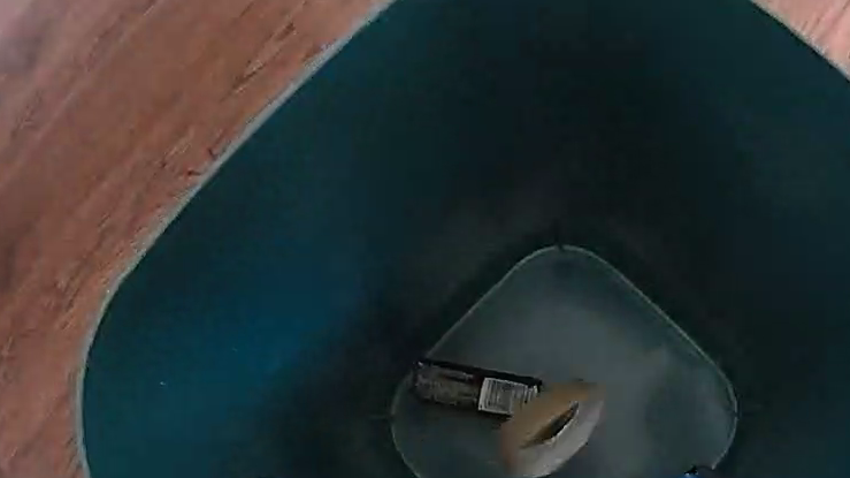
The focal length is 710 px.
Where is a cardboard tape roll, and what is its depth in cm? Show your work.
Location: (557, 423)
Edge pixels: (529, 401), (573, 455)
Size in the image = √((573 − 529)² + (455 − 401)²) = 70 px
Physical size ≈ 3.9 cm
Distance = focal length × physical size ÷ size in the image = 710 × 3.9 ÷ 70 = 39.6 cm
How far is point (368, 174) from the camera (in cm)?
23.6
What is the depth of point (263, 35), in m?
0.511
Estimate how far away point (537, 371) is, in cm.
43.4
